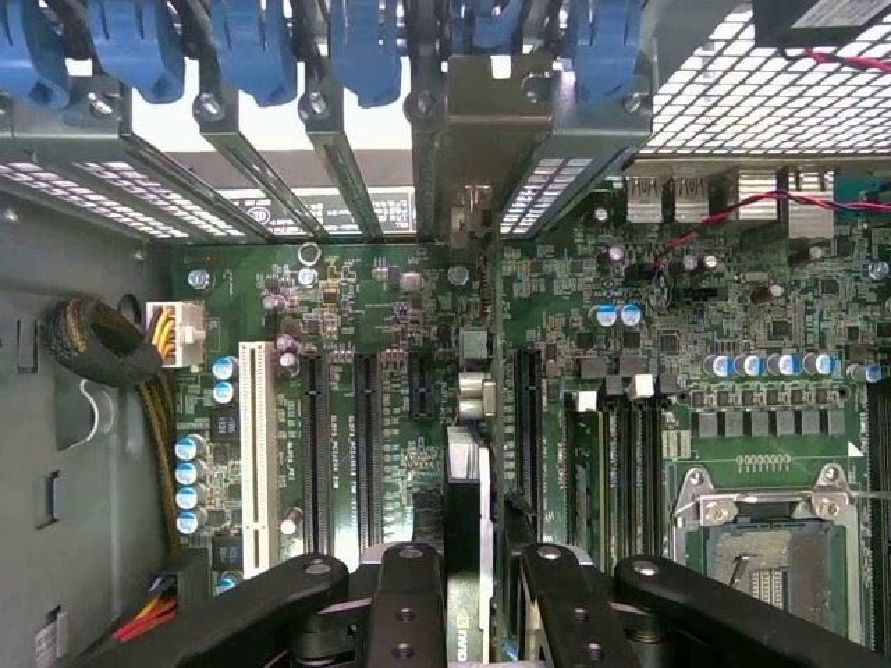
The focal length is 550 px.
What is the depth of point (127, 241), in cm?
19.0
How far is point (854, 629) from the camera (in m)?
0.218
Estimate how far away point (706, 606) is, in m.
0.087
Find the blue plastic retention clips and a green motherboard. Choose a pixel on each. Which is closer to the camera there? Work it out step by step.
Blue plastic retention clips: at (369, 48), depth ≈ 9.4 cm
Green motherboard: at (377, 362), depth ≈ 21.3 cm
Depths: 9.4 < 21.3
Closer to the camera: blue plastic retention clips
